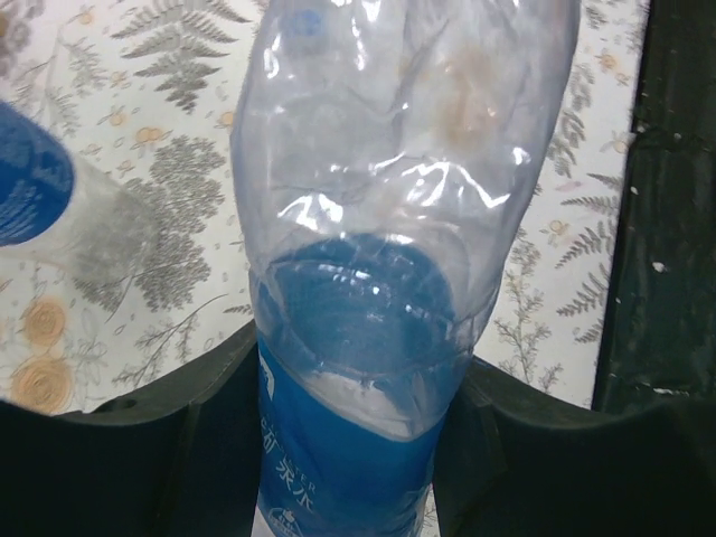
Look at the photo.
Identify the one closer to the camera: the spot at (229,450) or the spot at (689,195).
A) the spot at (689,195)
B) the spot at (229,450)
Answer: B)
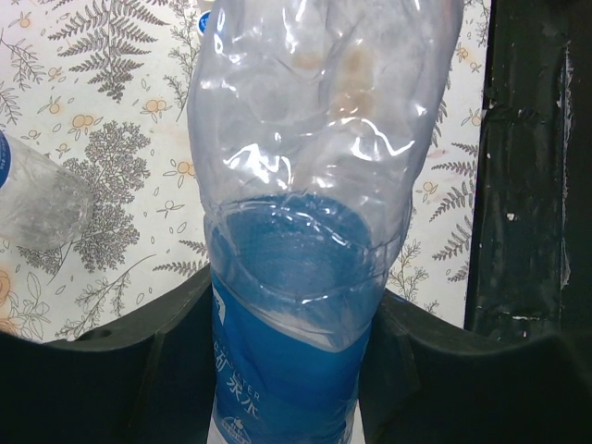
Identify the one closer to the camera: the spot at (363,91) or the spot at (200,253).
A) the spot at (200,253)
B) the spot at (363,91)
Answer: B)
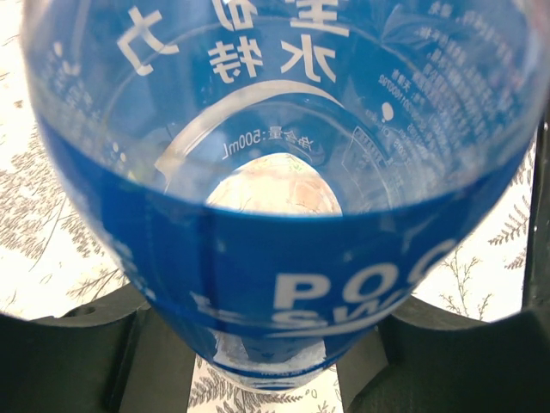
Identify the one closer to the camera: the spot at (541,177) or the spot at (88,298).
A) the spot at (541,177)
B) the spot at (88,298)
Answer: B)
